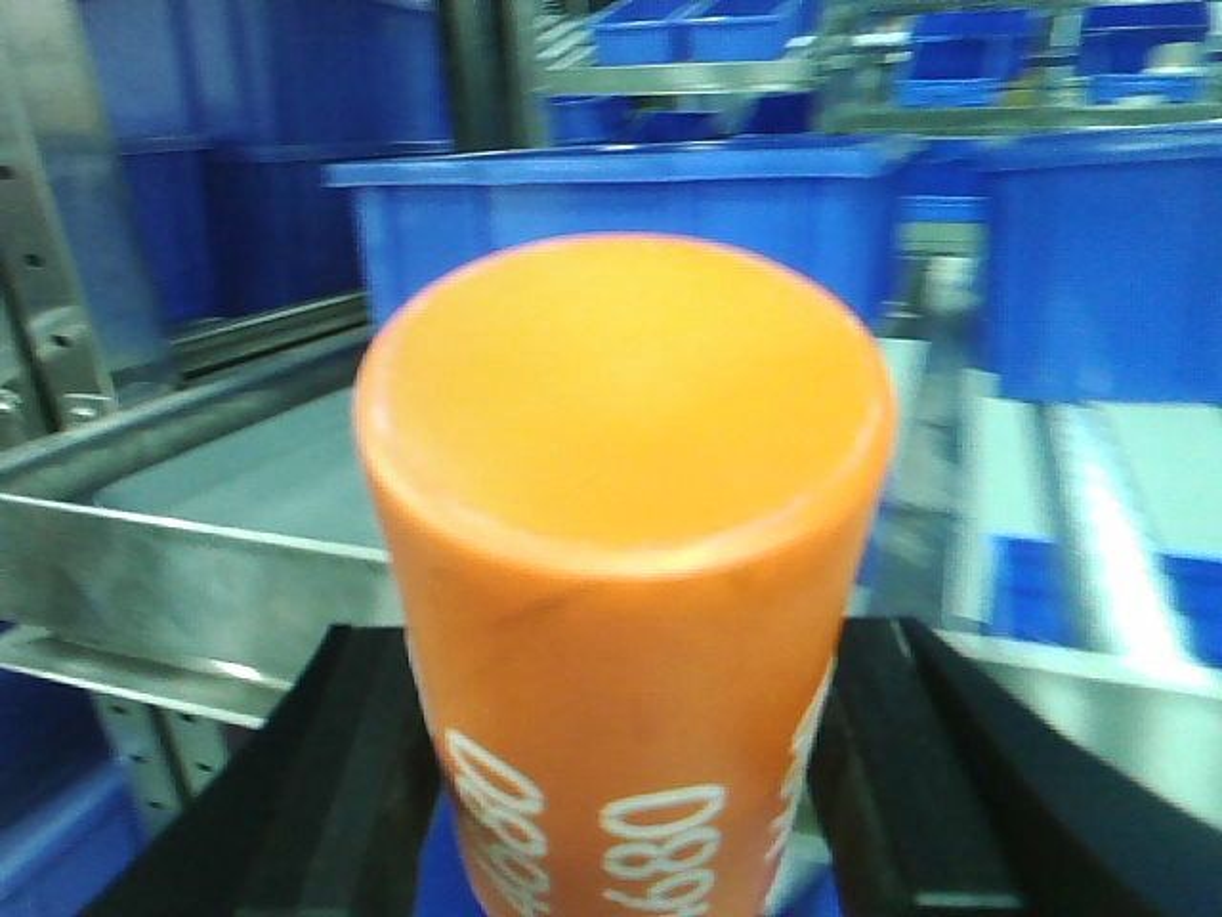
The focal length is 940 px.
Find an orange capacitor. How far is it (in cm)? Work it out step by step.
Location: (625, 434)
Endpoints: (398, 575), (852, 575)
Size in the image = 852 - 398 = 454 px
Actual size ~ 4.0 cm
Distance = focal length * actual size / size in the image = 940 * 4.0 / 454 = 8.3 cm
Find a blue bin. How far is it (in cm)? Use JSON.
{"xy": [808, 201], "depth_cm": 53.1}
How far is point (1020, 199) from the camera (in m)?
0.602
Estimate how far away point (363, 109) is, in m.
1.005
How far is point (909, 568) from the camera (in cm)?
40.4
